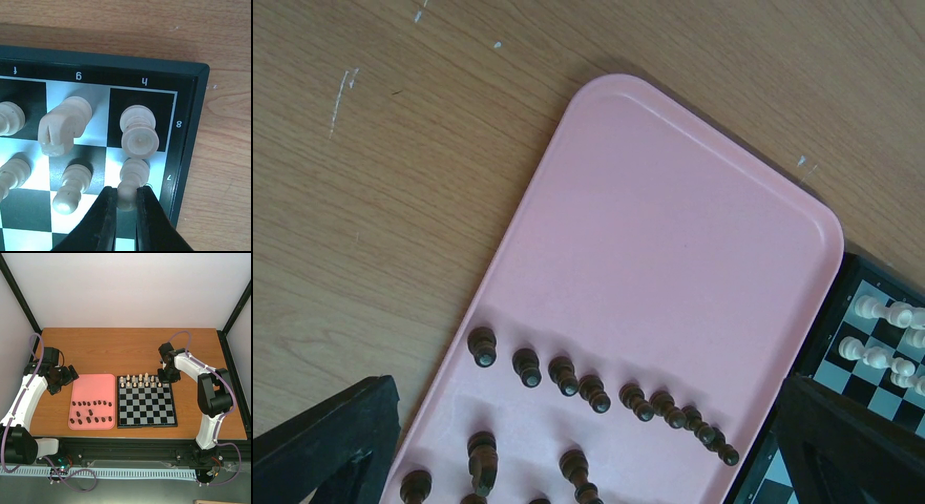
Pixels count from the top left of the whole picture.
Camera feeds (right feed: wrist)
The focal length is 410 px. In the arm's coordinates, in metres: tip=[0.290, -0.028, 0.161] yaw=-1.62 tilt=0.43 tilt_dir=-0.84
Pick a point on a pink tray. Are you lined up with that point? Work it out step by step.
Pink tray: at (674, 242)
Spot straight below the gripper: (508, 281)
Offset right in the picture ≈ 0.104 m
Offset up in the picture ≈ 0.019 m
Picture right, in the arm's axes = (cos(yaw), sin(yaw)) = (cos(-1.62), sin(-1.62)) = (-0.049, -0.999)
Picture up, in the arm's axes = (-sin(yaw), cos(yaw)) = (0.999, -0.049)
Move = offset right × picture right + offset up × picture up = 0.104 × (-0.049, -0.999) + 0.019 × (0.999, -0.049) = (0.014, -0.105) m
Target = tip + move = (0.290, -0.028) + (0.014, -0.105) = (0.304, -0.133) m
Length of the move = √(0.014² + (-0.105)²) = 0.106 m
Lined up (within 0.02 m)? 0.106 ≥ 0.02, so no
